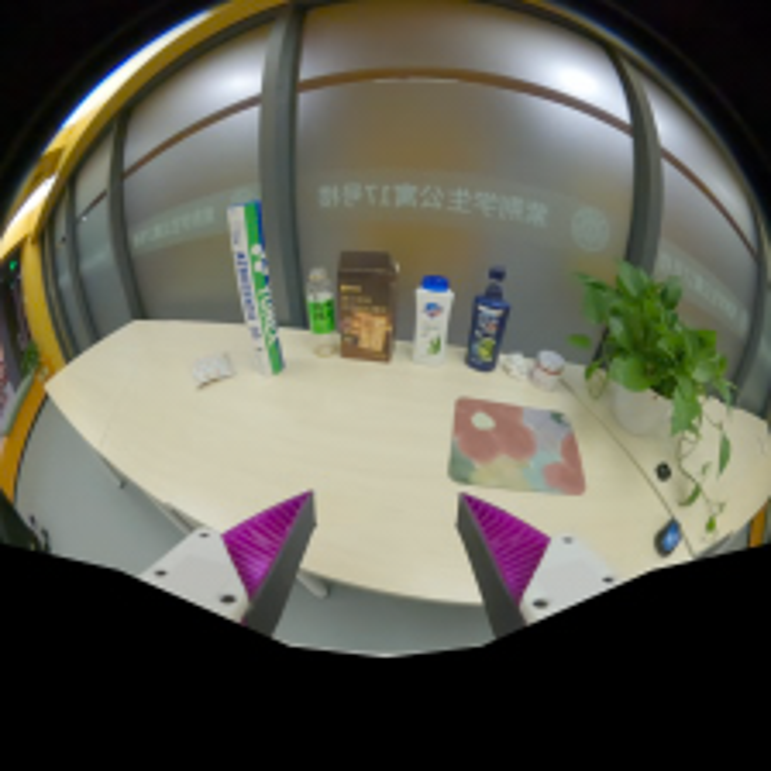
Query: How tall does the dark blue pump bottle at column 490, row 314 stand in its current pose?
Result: 22.1 centimeters
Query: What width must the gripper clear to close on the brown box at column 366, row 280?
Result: 12.0 centimeters
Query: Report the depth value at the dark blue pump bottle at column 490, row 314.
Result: 59.6 centimeters
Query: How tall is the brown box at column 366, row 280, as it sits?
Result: 24.9 centimeters
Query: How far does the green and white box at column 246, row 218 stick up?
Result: 37.8 centimeters
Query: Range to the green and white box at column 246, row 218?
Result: 44.3 centimeters
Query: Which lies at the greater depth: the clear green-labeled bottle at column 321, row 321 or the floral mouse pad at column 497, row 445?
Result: the clear green-labeled bottle
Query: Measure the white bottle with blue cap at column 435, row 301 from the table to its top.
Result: 19.7 centimeters
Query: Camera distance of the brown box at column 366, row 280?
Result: 58.9 centimeters
